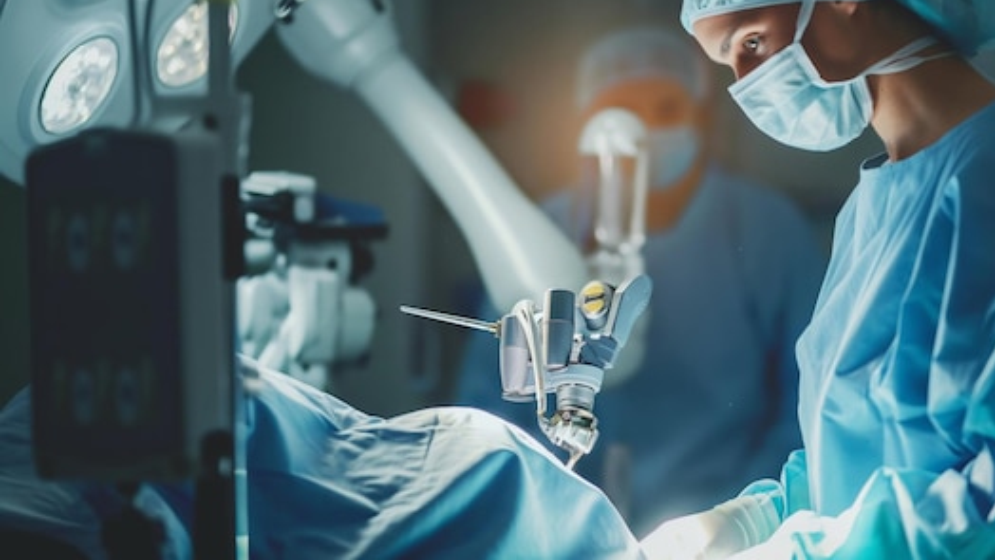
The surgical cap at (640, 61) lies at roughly 2.8 metres from the camera.
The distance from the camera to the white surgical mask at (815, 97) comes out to 1.9 metres.
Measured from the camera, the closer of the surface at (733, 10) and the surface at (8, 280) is the surface at (733, 10).
